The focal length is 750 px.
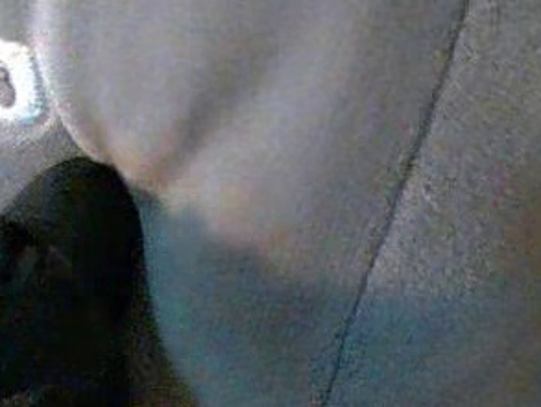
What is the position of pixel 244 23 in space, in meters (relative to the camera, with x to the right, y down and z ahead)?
(-0.003, -0.018, 0.073)

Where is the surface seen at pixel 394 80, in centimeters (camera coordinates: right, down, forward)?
(1.2, -1.2, 7.0)

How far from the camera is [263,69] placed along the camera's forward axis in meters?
0.074

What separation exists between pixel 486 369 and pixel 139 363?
40 millimetres

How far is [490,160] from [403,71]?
0.044ft

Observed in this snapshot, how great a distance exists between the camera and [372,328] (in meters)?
0.083

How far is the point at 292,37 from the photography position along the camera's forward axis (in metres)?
0.072

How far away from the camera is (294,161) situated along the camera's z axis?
0.076 m

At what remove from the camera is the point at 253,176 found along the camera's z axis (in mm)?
79

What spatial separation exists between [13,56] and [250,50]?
0.033m

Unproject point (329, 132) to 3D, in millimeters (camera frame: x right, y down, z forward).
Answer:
(6, -7, 74)

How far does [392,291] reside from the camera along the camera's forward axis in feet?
0.263

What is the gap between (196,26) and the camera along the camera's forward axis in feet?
0.247

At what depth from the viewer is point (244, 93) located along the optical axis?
0.076 metres

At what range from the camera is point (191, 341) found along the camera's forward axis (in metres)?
0.087

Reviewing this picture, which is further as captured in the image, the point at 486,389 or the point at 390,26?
the point at 486,389

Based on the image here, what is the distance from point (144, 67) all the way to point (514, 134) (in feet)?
0.129

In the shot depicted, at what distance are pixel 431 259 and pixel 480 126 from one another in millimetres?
15

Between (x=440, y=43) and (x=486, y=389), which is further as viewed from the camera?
(x=486, y=389)

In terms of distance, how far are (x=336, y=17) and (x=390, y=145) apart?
0.014 metres
